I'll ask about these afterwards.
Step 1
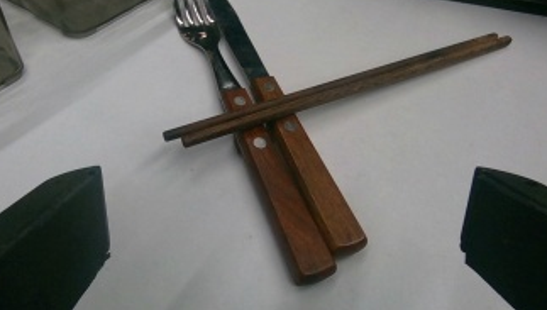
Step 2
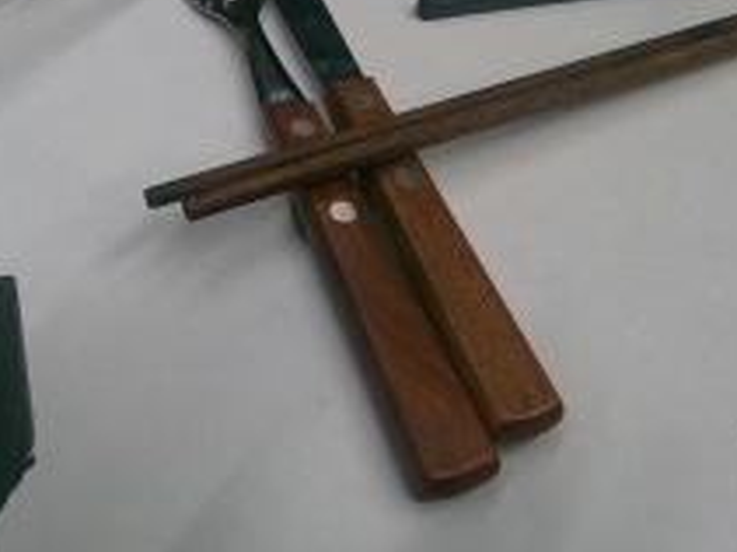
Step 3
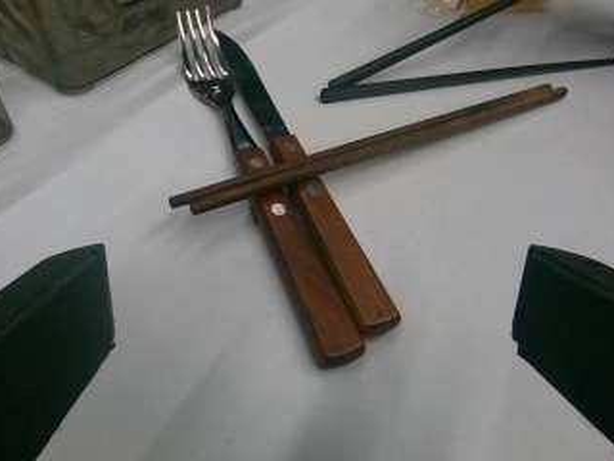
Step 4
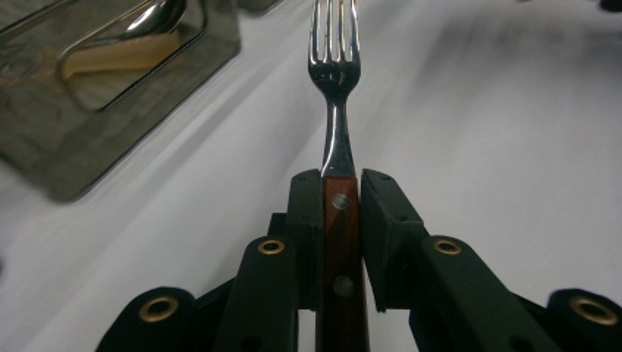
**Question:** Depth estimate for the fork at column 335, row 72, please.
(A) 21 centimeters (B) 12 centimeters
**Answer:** B

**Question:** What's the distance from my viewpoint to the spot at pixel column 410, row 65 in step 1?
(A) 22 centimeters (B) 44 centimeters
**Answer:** A

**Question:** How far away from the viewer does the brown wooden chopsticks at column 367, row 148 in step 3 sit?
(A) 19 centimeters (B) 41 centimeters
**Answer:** A

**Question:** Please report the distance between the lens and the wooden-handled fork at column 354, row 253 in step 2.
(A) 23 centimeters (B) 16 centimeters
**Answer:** B

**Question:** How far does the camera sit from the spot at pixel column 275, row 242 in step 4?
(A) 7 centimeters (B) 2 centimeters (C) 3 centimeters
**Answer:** A

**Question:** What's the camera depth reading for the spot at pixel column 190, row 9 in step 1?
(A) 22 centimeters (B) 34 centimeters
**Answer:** A

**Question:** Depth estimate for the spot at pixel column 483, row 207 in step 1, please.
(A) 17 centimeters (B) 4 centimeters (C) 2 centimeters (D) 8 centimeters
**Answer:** D

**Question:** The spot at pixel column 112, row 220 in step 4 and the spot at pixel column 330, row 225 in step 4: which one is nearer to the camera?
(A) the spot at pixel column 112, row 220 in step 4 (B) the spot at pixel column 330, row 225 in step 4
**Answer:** B

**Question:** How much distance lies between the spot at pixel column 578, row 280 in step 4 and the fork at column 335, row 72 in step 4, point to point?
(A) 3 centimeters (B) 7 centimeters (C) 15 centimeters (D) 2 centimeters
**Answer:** C

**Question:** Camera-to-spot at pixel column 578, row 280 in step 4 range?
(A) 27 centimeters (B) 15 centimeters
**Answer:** B

